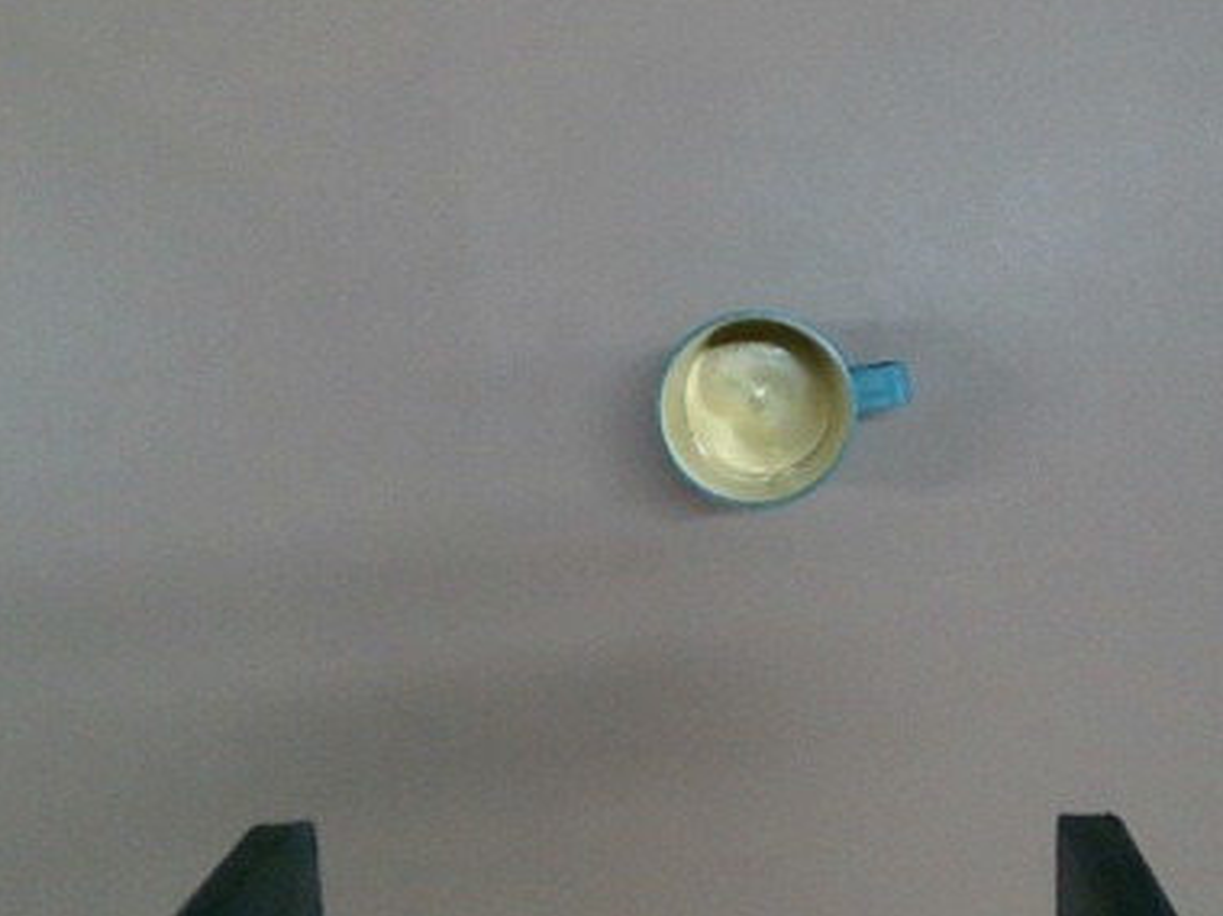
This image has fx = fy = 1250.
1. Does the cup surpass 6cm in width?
Yes.
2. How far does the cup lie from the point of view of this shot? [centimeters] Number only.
59
